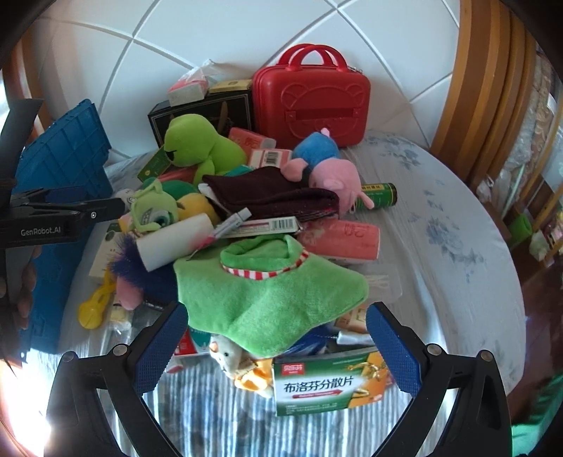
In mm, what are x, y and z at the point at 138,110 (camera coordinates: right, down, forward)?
(-460, -432, 517)

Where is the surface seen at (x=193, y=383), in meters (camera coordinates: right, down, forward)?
(-0.120, 0.206, 0.246)

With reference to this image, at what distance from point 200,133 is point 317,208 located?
260 millimetres

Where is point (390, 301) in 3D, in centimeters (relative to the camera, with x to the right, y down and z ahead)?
(17.5, 9.5, 29.4)

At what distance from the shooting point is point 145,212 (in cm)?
23.6

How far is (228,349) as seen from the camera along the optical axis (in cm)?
23.0

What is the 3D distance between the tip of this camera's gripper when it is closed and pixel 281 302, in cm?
4.2

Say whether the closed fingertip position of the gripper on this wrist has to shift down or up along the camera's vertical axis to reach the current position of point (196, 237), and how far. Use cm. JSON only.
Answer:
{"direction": "up", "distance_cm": 4.0}

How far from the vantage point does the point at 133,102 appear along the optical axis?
48.8 cm

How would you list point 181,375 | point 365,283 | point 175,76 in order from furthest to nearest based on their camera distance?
point 175,76 → point 181,375 → point 365,283

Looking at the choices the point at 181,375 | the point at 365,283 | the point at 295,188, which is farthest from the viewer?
the point at 295,188

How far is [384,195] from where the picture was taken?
38.8 centimetres

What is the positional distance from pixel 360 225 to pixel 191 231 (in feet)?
0.74

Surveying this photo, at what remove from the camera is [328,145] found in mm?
366

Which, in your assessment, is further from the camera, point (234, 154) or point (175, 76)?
point (175, 76)

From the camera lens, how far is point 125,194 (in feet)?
1.35

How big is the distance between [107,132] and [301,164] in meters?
0.74

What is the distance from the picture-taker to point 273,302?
0.560 ft

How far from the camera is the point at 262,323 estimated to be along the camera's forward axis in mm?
163

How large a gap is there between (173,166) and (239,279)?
1.360ft

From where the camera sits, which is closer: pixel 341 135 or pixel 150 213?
pixel 150 213

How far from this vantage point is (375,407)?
0.696 feet

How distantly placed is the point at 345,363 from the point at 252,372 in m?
0.11

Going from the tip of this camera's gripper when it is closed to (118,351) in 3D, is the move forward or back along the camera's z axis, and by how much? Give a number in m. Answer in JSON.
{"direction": "back", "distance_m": 0.065}

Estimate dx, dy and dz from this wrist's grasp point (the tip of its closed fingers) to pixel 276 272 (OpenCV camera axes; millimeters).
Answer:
(-1, -8, 61)

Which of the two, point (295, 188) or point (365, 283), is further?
point (295, 188)

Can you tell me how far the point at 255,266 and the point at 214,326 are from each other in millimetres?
68
